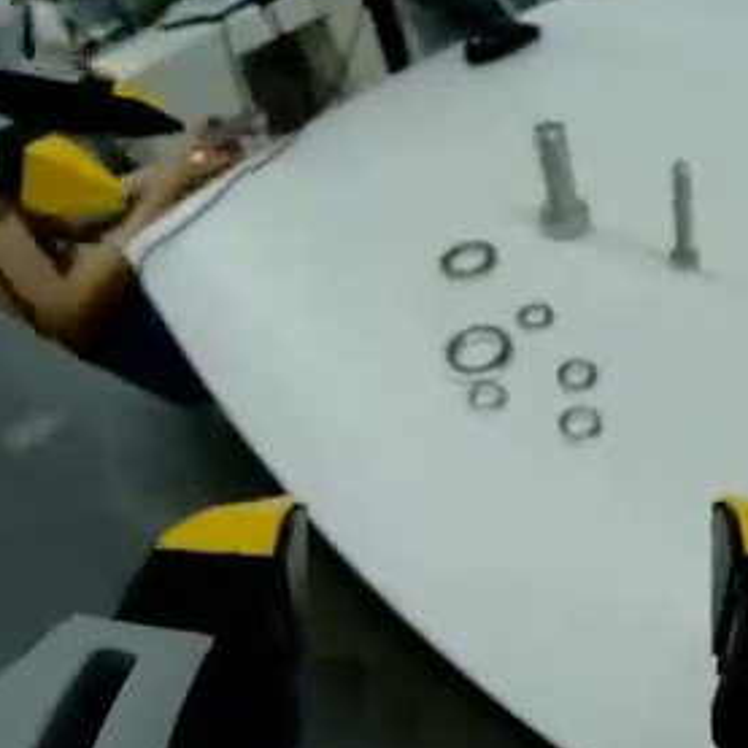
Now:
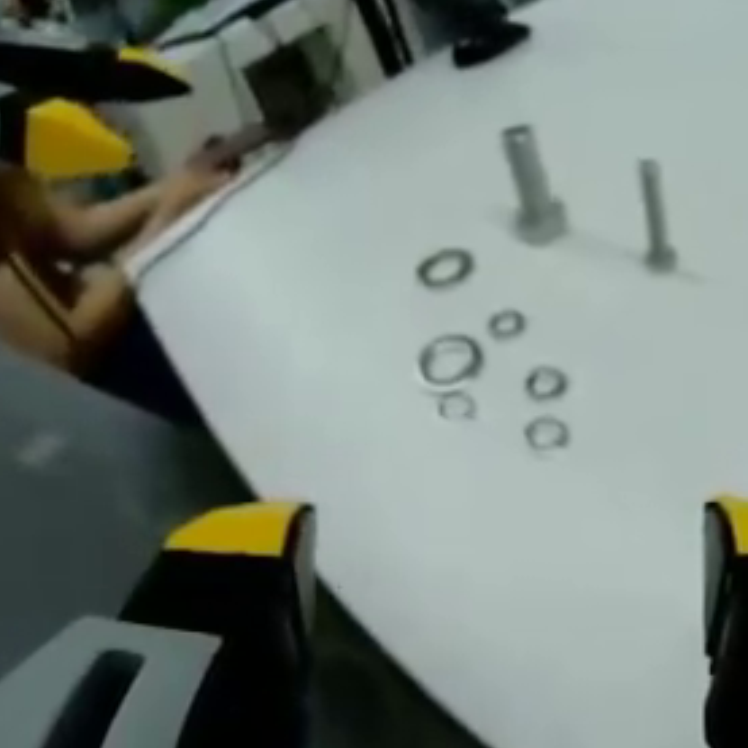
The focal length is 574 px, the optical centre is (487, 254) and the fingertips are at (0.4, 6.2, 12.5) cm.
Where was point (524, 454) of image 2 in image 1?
[557, 444]
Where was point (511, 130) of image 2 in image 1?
[543, 126]
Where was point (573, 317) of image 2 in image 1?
[600, 312]
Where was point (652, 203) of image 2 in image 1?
[681, 204]
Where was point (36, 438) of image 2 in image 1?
[32, 417]
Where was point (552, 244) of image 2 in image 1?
[576, 240]
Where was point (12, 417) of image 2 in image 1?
[7, 393]
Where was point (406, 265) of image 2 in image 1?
[429, 255]
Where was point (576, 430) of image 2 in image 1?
[607, 422]
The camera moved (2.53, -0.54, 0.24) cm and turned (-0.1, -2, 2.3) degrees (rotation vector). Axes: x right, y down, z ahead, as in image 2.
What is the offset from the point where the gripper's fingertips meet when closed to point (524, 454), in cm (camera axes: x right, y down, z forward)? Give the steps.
Same point in image 1: (557, 444)
Lens distortion: small
Corrected for the turn = (557, 444) rotated by (0.1, 2, -2.3) degrees = (585, 440)
Parallax in x = 585 - 524 = 61 px
Pixels from centre = 585 - 487 = 98 px
Depth = (focal length * move right - pixels from centre * move ahead) / parallax = (574 * 2.53 - 98 * 0.24) / 61 = (1452.22 - 23.52) / 61 = 1428.7 / 61 = 23.4 cm
Right of the camera: about 1.6 cm
Down from the camera: about 8.5 cm
Offset = (right, down, depth) - fingertips = (1.6, 8.5, 23.4) - (0.4, 6.2, 12.5) = (1.2, 2.3, 10.9) cm
Between the fingers? no
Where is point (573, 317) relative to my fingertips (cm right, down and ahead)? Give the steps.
Same point in image 1: (600, 312)
Lens distortion: small
Corrected for the turn = (600, 312) rotated by (0.1, 2, -2.3) degrees = (623, 306)
Parallax in x = 623 - 573 = 50 px
Pixels from centre = 623 - 487 = 136 px
Depth = (focal length * move right - pixels from centre * move ahead) / parallax = (574 * 2.53 - 136 * 0.24) / 50 = (1452.22 - 32.64) / 50 = 1419.58 / 50 = 28.4 cm
Right of the camera = (x - centre x) * depth / focal length = (573 - 487) * 28.4 / 574 = 4.3 cm
Down from the camera = (y - centre y) * depth / focal length = (317 - 254) * 28.4 / 574 = 3.1 cm
Offset = (right, down, depth) - fingertips = (4.3, 3.1, 28.4) - (0.4, 6.2, 12.5) = (3.9, -3.1, 15.9) cm
Between the fingers? no
